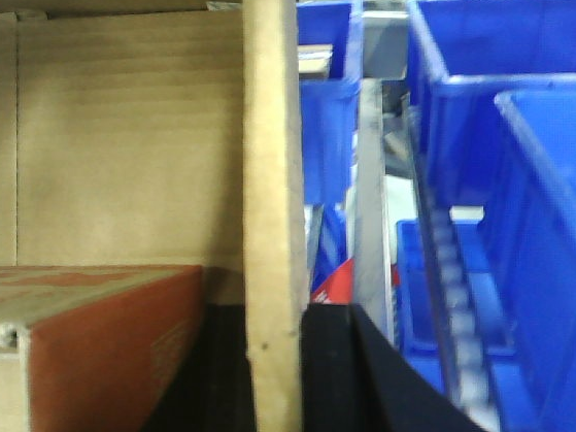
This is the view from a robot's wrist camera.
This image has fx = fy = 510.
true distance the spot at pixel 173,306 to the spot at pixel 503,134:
447 mm
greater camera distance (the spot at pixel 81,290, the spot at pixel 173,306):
the spot at pixel 173,306
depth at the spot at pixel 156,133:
266 mm
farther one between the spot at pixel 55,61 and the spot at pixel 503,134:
the spot at pixel 503,134
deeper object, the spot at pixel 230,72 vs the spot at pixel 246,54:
the spot at pixel 230,72
